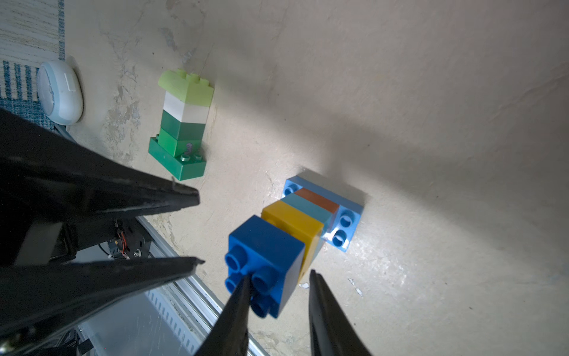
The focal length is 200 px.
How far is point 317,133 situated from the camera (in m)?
0.169

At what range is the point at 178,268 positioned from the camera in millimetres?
102

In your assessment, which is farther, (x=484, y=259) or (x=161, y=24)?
(x=161, y=24)

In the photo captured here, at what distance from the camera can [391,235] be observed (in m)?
0.152

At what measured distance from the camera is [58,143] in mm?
81

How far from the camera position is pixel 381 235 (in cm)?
15.6

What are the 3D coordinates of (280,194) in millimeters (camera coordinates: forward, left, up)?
(195, 1, -17)

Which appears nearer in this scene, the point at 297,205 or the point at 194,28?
the point at 297,205

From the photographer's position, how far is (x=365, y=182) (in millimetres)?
156

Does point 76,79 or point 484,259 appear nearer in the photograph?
point 484,259

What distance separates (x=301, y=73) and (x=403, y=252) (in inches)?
6.08

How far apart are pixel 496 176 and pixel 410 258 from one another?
0.072m

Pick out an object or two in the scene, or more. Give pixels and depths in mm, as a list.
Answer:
- dark blue brick (264, 246): 88 mm

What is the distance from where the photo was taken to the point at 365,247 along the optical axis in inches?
6.41

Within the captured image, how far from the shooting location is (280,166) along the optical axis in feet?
0.624

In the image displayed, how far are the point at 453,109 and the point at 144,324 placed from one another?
0.538 m

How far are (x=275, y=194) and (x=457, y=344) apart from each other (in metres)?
0.171

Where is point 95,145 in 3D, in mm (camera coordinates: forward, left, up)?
(378, 352, 55)
